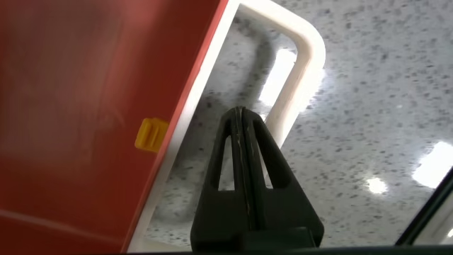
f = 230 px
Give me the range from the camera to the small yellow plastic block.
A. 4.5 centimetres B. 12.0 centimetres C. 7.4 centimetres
B.

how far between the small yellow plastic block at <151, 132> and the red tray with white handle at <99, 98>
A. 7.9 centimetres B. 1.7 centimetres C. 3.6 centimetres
C.

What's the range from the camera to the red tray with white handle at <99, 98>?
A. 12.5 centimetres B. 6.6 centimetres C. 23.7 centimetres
A.

